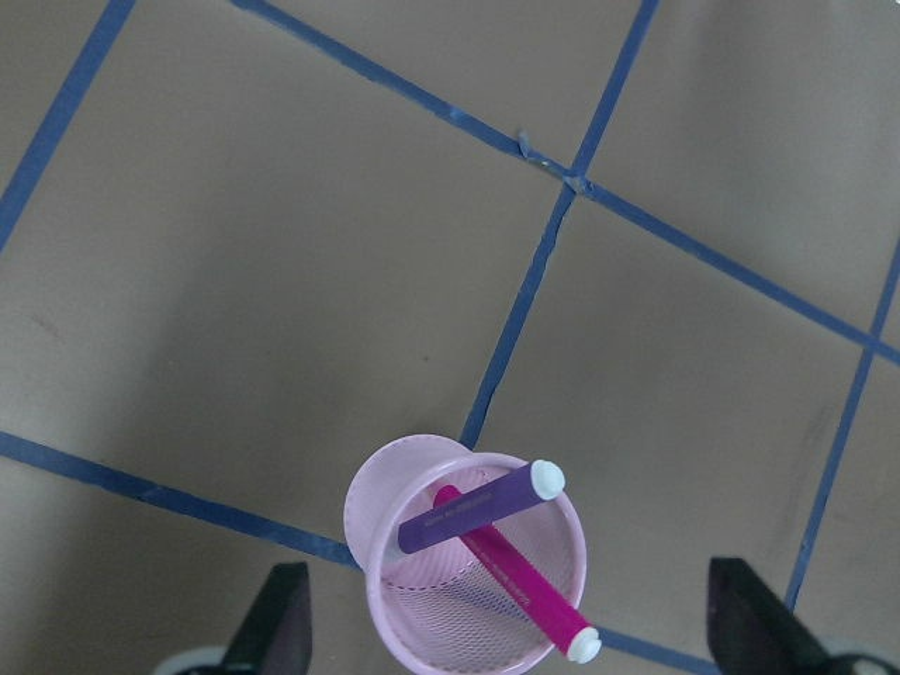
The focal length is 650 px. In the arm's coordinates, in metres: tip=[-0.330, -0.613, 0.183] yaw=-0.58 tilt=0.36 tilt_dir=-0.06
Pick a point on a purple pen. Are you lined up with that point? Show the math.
Purple pen: pixel (536, 484)
Going straight down, the gripper lands at: (398, 493)
Offset right in the picture: about 0.043 m
Offset up in the picture: about 0.008 m
Picture right, in the arm's axes = (cos(yaw), sin(yaw)) = (cos(-0.58), sin(-0.58)) = (0.836, -0.548)
Picture up, in the arm's axes = (-sin(yaw), cos(yaw)) = (0.548, 0.836)
Move = offset right * picture right + offset up * picture up = 0.043 * (0.836, -0.548) + 0.008 * (0.548, 0.836) = (0.040, -0.017) m
Target = tip + move = (-0.330, -0.613) + (0.040, -0.017) = (-0.290, -0.630) m
Distance to move = sqrt(0.040^2 + (-0.017)^2) = 0.043 m
Lined up (within 0.02 m)? 0.043 >= 0.02, so no
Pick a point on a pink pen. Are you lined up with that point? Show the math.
Pink pen: pixel (577, 639)
Going straight down, the gripper lands at: (398, 493)
Offset right in the picture: about 0.058 m
Offset up in the picture: about -0.050 m
Picture right, in the arm's axes = (cos(yaw), sin(yaw)) = (cos(-0.58), sin(-0.58)) = (0.836, -0.548)
Picture up, in the arm's axes = (-sin(yaw), cos(yaw)) = (0.548, 0.836)
Move = offset right * picture right + offset up * picture up = 0.058 * (0.836, -0.548) + (-0.050) * (0.548, 0.836) = (0.021, -0.074) m
Target = tip + move = (-0.330, -0.613) + (0.021, -0.074) = (-0.309, -0.687) m
Distance to move = sqrt(0.021^2 + (-0.074)^2) = 0.077 m
Lined up (within 0.02 m)? 0.077 >= 0.02, so no
